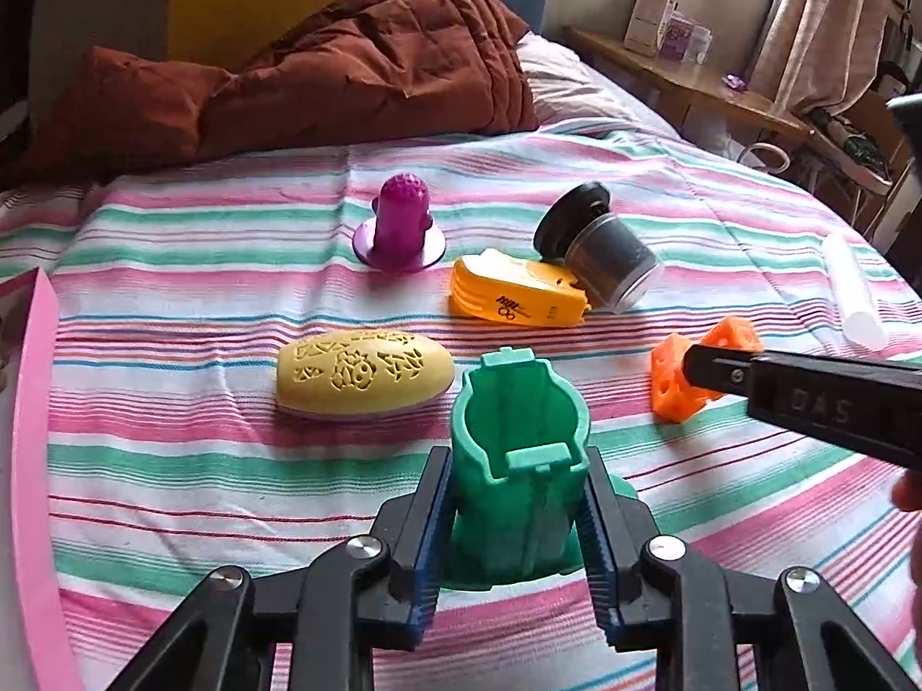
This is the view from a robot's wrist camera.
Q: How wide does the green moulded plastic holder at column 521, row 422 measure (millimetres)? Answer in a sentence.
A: For the green moulded plastic holder at column 521, row 422, the width is 27 millimeters.
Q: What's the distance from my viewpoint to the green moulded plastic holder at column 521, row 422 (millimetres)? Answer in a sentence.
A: In camera coordinates, the green moulded plastic holder at column 521, row 422 has a depth of 115 millimeters.
